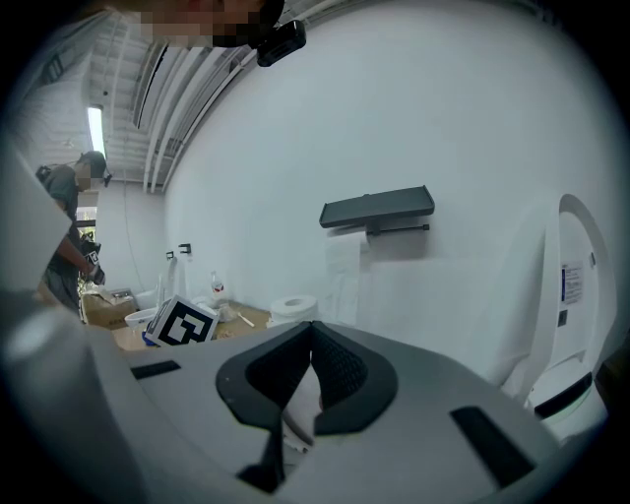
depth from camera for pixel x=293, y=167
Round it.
Roughly 55 centimetres
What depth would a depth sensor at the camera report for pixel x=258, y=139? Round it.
Roughly 66 centimetres
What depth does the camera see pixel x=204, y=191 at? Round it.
Roughly 104 centimetres
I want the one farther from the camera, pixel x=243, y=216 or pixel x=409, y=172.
Pixel x=243, y=216
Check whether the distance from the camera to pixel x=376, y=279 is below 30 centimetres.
No
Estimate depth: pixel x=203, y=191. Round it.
Roughly 105 centimetres
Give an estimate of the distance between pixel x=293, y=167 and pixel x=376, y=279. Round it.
Roughly 51 centimetres
